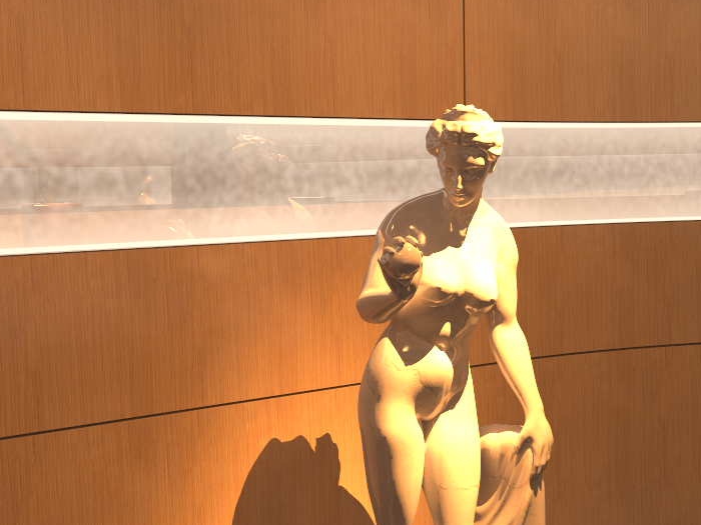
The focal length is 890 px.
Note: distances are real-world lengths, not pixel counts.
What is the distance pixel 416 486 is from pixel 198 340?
0.81 meters

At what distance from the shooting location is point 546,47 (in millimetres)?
3408

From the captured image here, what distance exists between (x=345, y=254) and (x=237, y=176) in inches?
18.7

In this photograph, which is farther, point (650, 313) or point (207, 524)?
point (650, 313)

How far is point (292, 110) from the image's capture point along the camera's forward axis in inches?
114

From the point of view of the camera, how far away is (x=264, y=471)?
2.93 meters

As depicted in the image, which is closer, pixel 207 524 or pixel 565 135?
pixel 207 524

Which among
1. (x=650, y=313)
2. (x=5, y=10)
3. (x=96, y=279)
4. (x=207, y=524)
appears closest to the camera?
(x=5, y=10)

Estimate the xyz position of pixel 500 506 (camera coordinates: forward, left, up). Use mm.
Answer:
(2602, -435, -711)

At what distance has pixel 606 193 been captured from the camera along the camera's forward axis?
357 cm

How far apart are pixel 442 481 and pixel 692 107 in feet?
6.63

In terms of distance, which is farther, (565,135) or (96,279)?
(565,135)

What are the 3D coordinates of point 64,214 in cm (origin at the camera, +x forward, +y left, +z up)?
(254, 82, 14)

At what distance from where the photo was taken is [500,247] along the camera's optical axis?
255 centimetres

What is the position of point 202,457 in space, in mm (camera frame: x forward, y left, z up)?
(2811, 468, -618)

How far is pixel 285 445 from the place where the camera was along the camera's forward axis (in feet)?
9.72

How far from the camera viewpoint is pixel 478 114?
2346 millimetres

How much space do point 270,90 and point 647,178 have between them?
5.47 feet

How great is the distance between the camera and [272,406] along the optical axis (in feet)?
9.61

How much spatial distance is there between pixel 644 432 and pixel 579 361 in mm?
449

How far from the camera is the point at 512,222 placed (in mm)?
3402

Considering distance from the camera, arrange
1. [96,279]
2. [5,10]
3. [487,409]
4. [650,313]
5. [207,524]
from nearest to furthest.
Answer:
[5,10], [96,279], [207,524], [487,409], [650,313]

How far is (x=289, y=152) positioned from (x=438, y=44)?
0.71m
